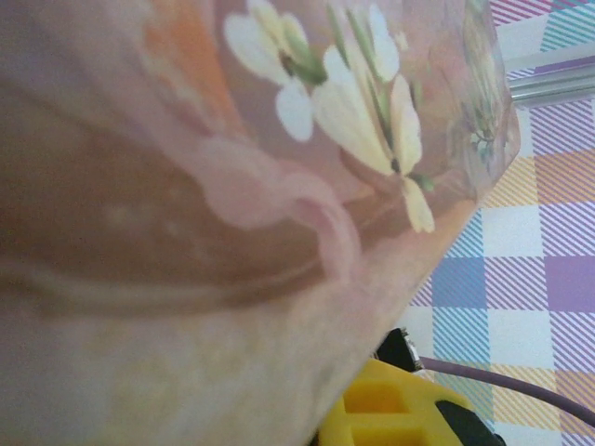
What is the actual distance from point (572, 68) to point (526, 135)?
11.9cm

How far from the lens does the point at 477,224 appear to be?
657mm

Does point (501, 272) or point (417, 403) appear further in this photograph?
point (501, 272)

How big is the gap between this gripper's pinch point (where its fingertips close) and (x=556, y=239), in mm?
671

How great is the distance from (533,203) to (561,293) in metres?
0.154

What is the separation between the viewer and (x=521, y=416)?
566 mm

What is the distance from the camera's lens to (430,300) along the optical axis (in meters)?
0.661

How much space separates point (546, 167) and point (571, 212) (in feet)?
0.285

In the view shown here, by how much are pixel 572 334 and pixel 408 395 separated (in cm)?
66.4

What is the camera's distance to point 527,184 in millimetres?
637

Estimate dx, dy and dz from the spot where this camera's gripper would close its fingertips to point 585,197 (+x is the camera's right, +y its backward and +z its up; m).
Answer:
(0.483, -0.503, 0.079)

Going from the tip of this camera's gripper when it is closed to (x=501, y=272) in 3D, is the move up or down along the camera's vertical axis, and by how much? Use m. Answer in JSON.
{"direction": "down", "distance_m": 0.048}

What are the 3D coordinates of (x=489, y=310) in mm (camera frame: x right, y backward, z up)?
(336, -617, -148)

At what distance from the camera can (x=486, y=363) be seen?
60.2 centimetres

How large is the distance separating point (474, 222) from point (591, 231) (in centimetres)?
17.1

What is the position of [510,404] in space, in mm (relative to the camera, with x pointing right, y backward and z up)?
(348, -575, -288)

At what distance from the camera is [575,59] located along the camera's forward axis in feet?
1.840

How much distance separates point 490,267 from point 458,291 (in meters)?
0.068

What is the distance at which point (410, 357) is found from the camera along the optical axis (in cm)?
19.2

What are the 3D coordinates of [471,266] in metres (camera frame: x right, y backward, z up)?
(0.319, -0.645, -0.075)

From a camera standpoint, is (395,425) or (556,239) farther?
(556,239)

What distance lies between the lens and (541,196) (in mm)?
624

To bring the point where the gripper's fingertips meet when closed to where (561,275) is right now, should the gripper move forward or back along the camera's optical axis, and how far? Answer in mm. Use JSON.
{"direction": "forward", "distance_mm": 494}

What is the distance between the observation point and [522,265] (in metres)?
0.613

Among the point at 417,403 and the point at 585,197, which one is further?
the point at 585,197
